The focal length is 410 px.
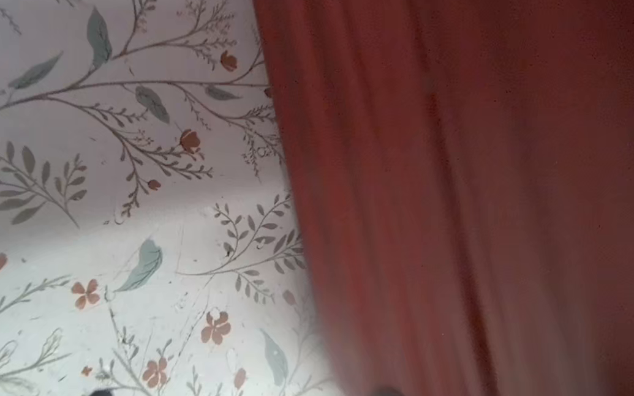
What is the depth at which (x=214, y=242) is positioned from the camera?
21.1cm

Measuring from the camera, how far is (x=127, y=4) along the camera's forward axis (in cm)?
19.5

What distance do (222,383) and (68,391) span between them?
7.2 cm

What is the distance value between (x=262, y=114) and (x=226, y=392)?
14.1 cm

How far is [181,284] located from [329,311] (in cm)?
8.6

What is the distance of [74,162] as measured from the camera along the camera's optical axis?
17.6 cm

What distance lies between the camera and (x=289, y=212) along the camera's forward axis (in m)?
0.239

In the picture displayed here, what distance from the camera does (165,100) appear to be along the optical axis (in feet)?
0.668

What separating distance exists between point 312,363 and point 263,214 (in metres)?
0.084

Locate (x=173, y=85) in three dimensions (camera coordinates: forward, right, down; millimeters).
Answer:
(206, -77, -56)

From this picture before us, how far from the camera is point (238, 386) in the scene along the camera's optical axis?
213mm

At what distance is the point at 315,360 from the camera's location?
24.1 cm

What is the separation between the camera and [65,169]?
174mm

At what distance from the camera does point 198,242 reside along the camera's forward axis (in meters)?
0.207

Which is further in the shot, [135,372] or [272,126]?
[272,126]

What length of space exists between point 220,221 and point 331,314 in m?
0.082

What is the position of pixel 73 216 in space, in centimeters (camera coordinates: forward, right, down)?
(17.4, -11.2, 0.8)

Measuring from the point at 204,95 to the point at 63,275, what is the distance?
11.0 centimetres

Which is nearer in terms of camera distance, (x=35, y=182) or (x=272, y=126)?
(x=35, y=182)

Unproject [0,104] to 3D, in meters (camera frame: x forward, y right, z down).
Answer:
(0.160, -0.139, -0.038)
